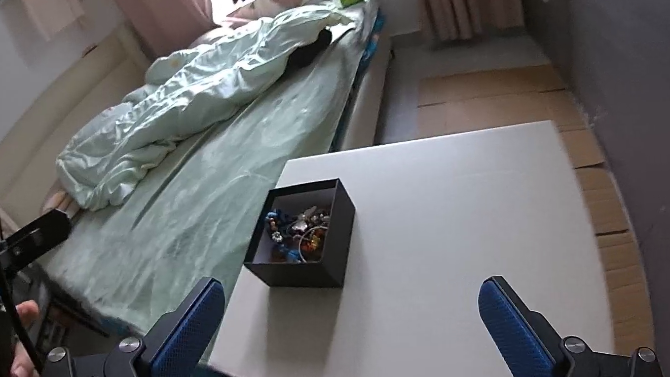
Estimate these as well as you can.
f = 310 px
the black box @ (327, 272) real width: 117 millimeters
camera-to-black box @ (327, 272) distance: 301 millimeters
